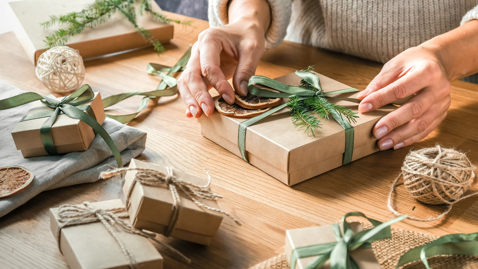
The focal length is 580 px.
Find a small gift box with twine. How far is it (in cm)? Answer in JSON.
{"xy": [171, 202], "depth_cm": 53.0}
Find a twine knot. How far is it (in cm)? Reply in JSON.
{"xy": [173, 189], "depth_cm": 54.1}
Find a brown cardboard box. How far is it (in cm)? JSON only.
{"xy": [294, 142], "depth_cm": 64.8}
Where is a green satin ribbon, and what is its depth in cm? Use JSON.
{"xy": [300, 94], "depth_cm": 73.5}
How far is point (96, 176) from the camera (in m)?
0.67
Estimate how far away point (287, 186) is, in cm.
66.5
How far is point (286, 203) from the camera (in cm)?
63.5
